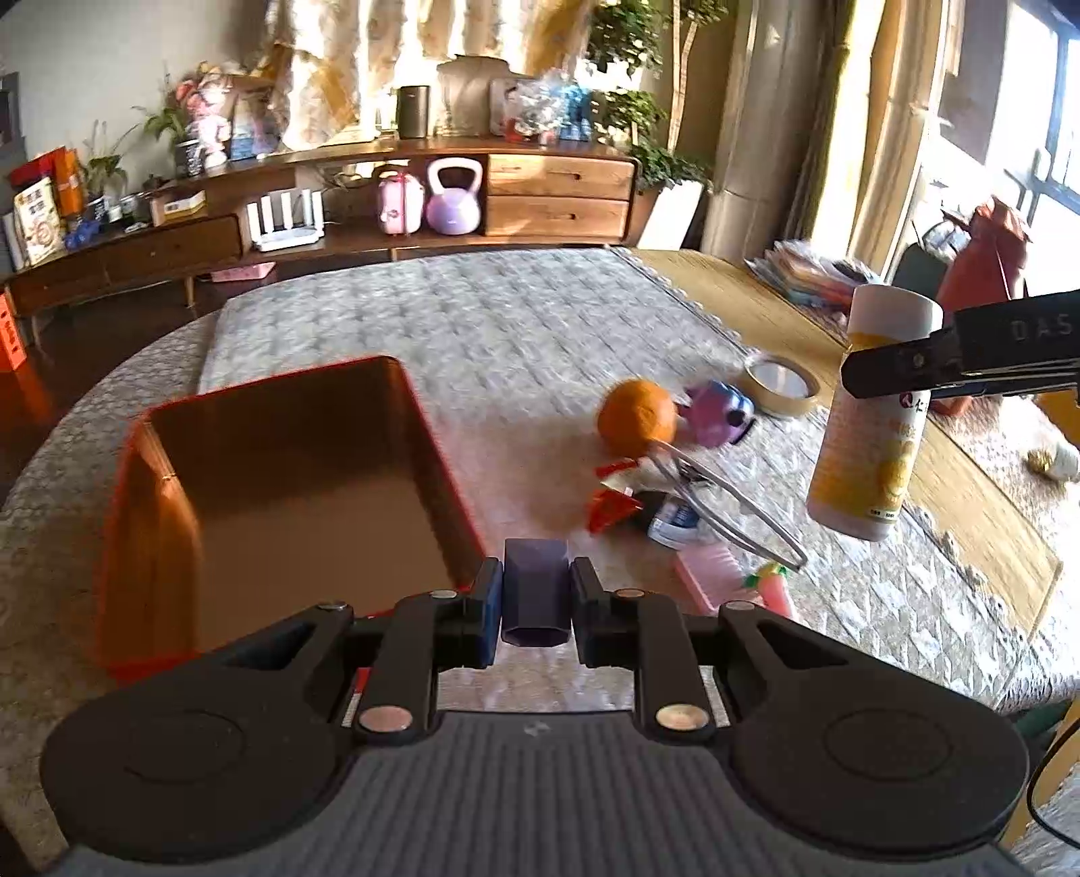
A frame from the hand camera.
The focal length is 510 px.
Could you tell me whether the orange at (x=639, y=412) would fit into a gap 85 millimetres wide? yes
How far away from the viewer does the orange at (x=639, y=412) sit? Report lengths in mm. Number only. 311
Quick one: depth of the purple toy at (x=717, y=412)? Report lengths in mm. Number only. 327
